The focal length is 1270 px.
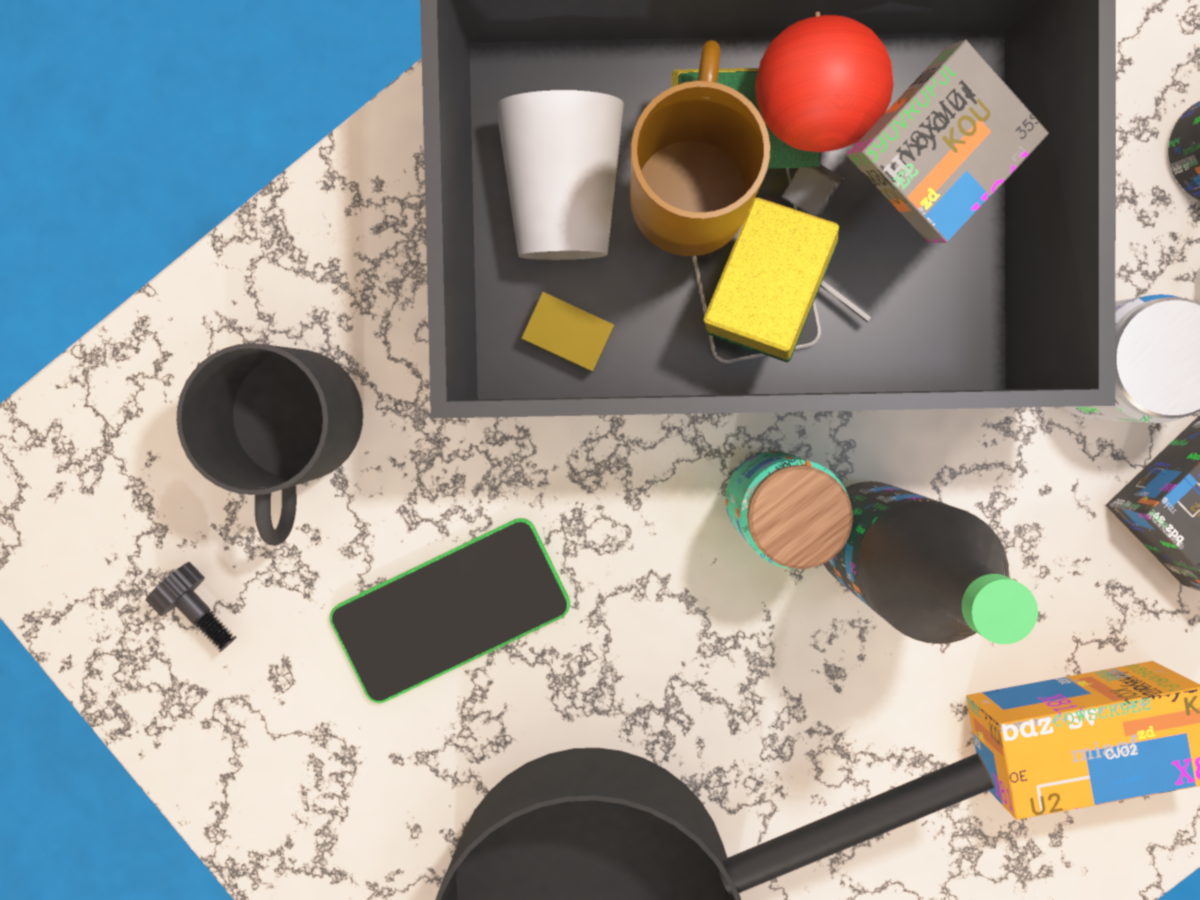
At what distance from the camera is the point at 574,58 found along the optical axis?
2.832ft

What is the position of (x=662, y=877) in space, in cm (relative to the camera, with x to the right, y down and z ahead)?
(4.4, 29.8, 88.9)

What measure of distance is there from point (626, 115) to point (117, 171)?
36.59 inches

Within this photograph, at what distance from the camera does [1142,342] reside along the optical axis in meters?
0.751

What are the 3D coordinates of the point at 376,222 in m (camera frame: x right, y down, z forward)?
(-0.153, -0.156, 0.873)

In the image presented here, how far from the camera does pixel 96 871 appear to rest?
62.99 inches

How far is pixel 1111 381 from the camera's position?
70.5cm

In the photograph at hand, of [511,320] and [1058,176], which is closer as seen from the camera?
[1058,176]

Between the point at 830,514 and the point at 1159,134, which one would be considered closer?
the point at 830,514

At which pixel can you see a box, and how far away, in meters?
(1089, 738), 0.807 meters

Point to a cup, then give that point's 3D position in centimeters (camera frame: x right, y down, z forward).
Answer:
(561, 170), at (-2.4, -17.4, 79.1)

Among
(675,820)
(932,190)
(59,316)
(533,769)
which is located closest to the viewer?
(932,190)

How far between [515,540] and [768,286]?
250mm

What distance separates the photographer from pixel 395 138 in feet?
2.854

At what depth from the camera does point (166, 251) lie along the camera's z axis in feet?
5.125

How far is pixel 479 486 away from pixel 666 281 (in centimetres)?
19.1

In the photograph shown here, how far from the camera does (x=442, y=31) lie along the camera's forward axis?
2.362 ft

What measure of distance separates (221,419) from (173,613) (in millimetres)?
146

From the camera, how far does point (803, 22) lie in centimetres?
72.3
